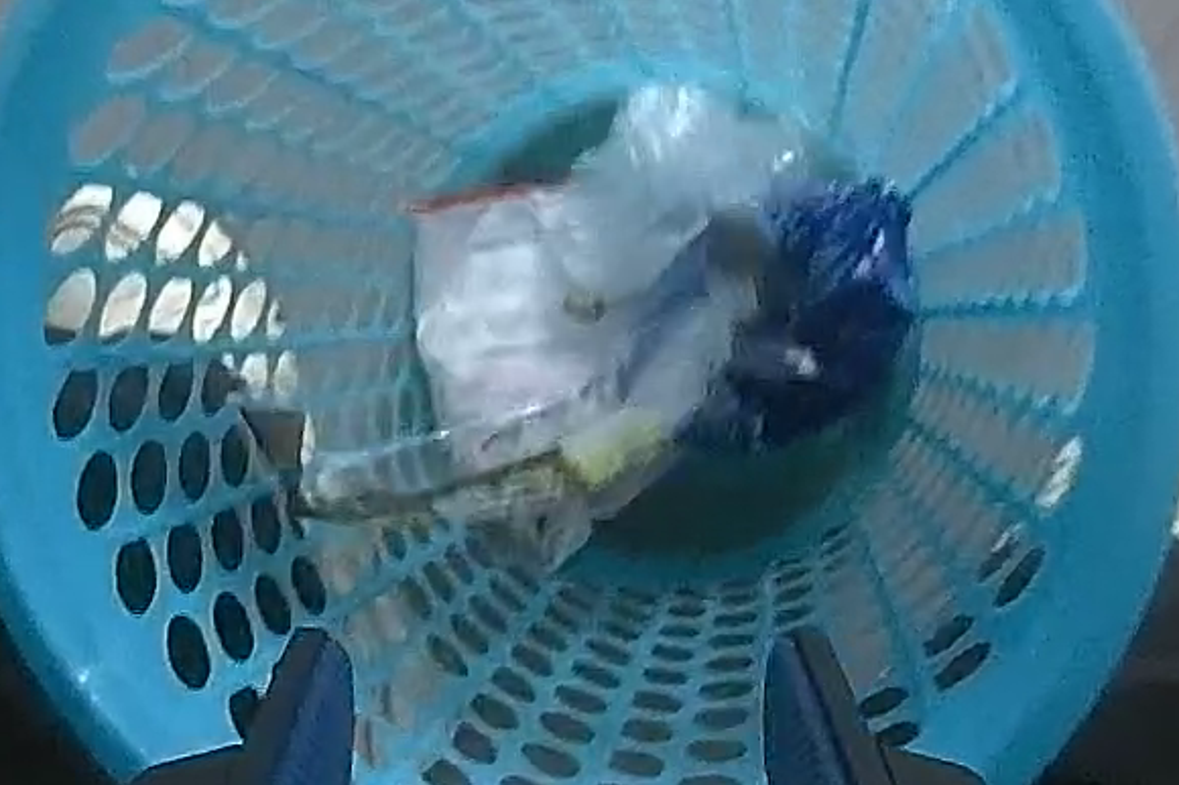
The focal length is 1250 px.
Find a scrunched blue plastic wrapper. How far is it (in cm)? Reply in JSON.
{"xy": [828, 334], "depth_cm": 38.6}
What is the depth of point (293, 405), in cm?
38.7
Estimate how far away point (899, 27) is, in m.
0.28
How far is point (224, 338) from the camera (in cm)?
35.7
